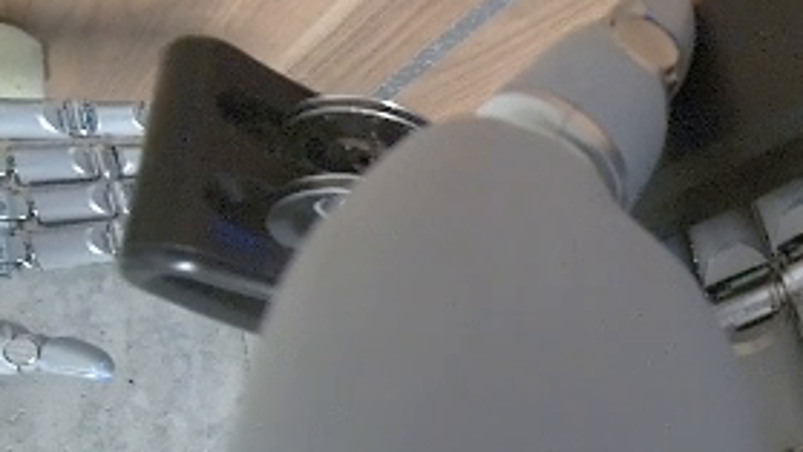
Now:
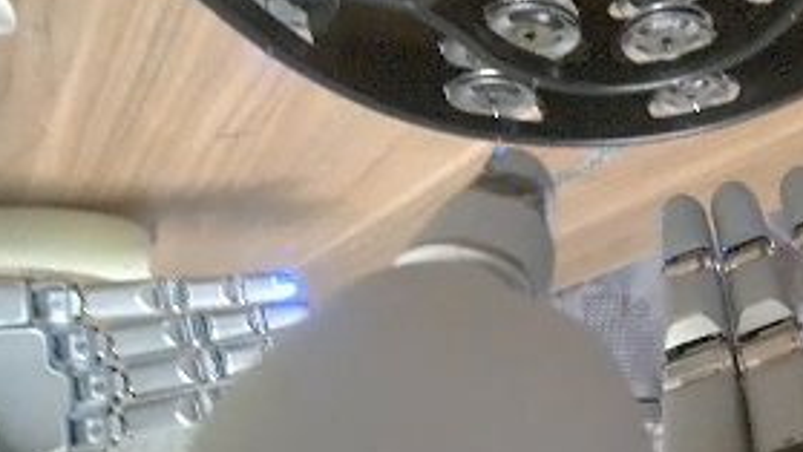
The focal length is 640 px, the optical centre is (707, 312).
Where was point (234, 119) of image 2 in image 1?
out of view
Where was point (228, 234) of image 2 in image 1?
[131, 69]
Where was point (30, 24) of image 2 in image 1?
out of view
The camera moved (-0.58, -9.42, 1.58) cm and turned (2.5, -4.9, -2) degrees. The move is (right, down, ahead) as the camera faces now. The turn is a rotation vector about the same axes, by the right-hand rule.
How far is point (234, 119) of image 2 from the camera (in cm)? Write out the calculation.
Match in image 1: out of view, so can't triangulate
Depth ≈ 31.3 cm
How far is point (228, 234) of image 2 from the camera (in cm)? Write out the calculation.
Match in image 1: (131, 69)
Lens distortion: small, but non-square pixels can throw off triangulation
Depth ≈ 45.8 cm
